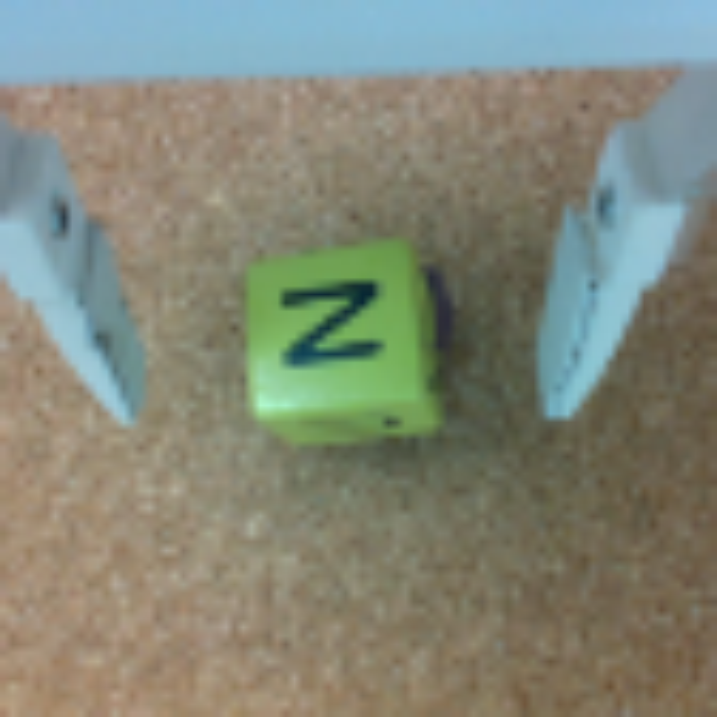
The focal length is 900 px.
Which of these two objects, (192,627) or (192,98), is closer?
(192,627)

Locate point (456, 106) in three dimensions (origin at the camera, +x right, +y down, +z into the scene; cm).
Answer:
(2.6, -7.4, 26.4)

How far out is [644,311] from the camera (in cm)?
23.7

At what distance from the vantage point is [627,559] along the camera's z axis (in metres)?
0.22

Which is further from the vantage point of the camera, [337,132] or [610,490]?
[337,132]

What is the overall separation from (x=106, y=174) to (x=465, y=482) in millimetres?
149

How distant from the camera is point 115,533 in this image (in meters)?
0.25

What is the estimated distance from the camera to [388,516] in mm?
238

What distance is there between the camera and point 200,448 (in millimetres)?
254

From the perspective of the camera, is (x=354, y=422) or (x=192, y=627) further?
(x=192, y=627)

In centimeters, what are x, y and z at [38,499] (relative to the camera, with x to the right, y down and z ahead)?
(-9.5, 4.0, 26.1)

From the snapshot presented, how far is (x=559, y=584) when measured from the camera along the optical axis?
0.23 m

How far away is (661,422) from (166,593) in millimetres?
139

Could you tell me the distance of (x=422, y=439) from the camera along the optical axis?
0.24m

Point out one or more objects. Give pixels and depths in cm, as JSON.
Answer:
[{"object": "yellow block", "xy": [337, 345], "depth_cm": 18.2}]

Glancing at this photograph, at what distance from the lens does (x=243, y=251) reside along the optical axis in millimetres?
267

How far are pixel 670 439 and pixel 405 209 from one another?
9.7 centimetres

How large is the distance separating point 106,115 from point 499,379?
154 mm
